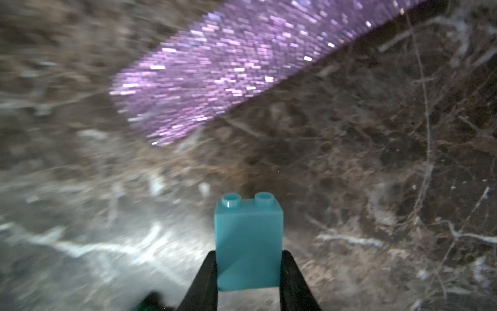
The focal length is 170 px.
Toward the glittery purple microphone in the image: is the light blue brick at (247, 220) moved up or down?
up

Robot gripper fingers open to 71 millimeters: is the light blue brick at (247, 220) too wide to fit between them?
Nope

